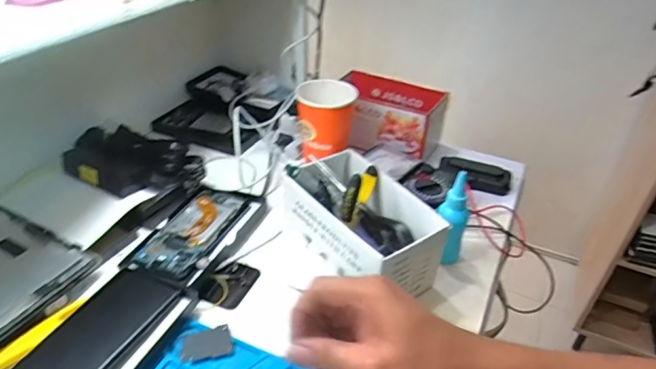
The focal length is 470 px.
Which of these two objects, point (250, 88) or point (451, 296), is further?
point (250, 88)

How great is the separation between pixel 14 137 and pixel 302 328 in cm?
62.0

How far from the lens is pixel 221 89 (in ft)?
2.923

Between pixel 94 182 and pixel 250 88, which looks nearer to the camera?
pixel 94 182

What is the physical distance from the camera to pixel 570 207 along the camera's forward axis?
4.673 feet

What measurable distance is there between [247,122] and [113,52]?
24.2 cm

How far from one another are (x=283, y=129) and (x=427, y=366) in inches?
20.92

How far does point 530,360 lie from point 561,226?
1.285 meters

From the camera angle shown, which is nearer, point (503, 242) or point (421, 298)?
point (421, 298)

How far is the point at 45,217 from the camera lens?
0.568 metres

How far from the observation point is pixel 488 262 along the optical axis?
0.562m

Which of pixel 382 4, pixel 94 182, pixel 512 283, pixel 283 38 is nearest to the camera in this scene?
pixel 94 182

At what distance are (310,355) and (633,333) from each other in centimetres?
123.2

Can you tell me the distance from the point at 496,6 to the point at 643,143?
60.8cm

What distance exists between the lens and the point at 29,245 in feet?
1.738

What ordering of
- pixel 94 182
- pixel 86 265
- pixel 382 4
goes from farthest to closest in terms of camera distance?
pixel 382 4 > pixel 94 182 > pixel 86 265

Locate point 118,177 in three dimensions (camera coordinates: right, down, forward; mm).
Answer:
(-268, -9, 597)

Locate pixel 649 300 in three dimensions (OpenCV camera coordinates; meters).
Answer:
(0.841, 0.304, 1.220)

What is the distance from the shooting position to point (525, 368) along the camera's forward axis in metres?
0.344

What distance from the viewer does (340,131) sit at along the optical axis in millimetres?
679

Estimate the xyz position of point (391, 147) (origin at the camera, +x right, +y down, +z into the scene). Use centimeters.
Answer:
(10.1, -5.9, 74.7)

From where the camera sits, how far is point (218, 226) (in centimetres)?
58.6

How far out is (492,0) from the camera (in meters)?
0.836
